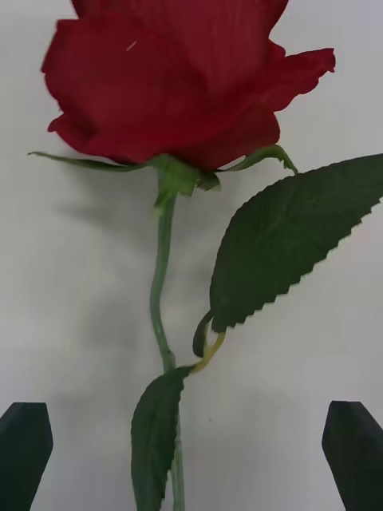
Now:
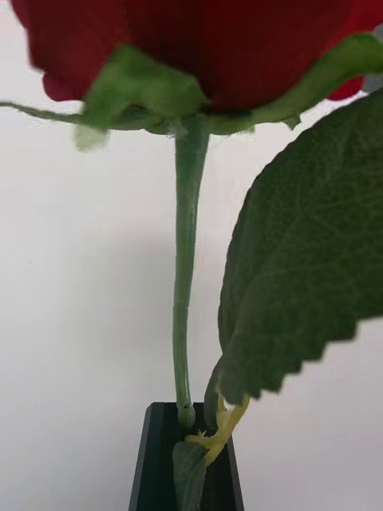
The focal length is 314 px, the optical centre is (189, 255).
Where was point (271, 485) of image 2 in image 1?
out of view
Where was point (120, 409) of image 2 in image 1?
[249, 407]
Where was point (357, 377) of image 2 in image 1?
out of view
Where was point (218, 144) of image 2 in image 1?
out of view
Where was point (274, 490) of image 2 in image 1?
out of view
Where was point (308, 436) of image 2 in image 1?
out of view
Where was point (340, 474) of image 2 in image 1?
out of view
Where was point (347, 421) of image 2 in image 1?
out of view
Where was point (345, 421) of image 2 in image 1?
out of view
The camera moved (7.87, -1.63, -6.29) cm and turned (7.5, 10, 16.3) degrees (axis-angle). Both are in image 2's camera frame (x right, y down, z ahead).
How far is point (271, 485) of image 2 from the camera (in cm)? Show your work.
Match in image 1: out of view, so can't triangulate
Estimated depth ≈ 27.2 cm
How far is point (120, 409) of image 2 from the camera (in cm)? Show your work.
Match in image 1: (249, 407)
Lens distortion: small
Corrected for the turn = (249, 407) rotated by (-7.5, -10, -16.3) degrees = (244, 438)
Shift in x = 244 − 120 = 124 px
Pixels from centre = 244 − 189 = 55 px
Depth = (focal length × move right − pixels from centre × move ahead) ÷ shift = (314 × 7.87 − 55 × (-6.29)) ÷ 124 = (2471.18 − (-345.95)) ÷ 124 = 2817.13 ÷ 124 = 22.7 cm
